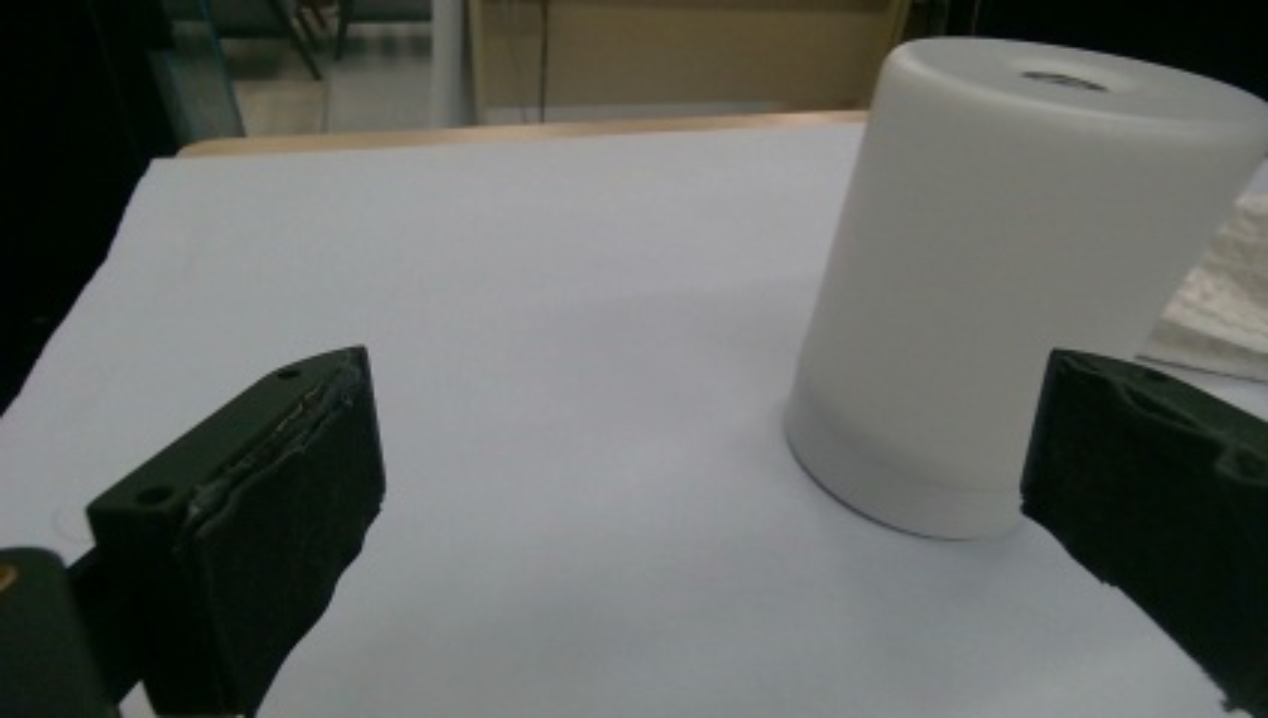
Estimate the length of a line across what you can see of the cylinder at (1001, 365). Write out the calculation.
Physical span ≈ 14.0 cm
Endpoints: (952, 536), (1091, 53)
Span in the image = √((1091 − 952)² + (536 − 53)²) = 503 px
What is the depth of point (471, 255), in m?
0.316
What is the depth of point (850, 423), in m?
0.192
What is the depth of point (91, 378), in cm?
23.2
